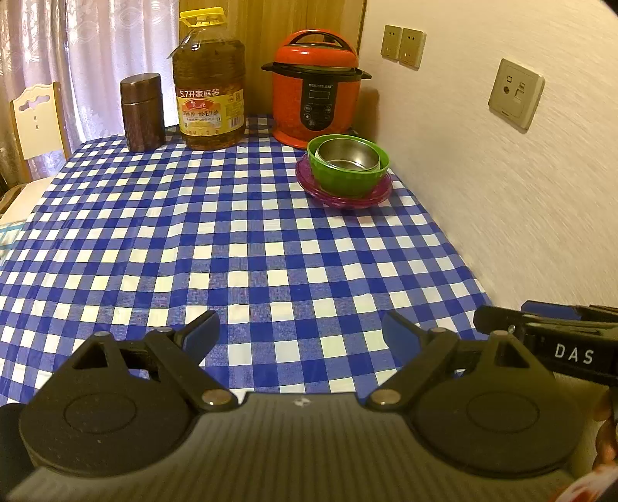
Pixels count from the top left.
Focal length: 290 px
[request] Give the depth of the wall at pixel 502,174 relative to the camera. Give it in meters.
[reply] 0.351 meters
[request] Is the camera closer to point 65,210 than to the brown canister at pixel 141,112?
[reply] Yes
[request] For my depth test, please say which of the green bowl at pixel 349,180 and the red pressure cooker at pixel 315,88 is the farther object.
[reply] The red pressure cooker
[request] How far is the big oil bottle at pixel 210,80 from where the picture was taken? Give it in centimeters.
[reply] 53.0 centimeters
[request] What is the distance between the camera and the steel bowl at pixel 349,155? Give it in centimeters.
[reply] 53.0 centimeters
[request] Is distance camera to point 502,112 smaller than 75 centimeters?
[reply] Yes
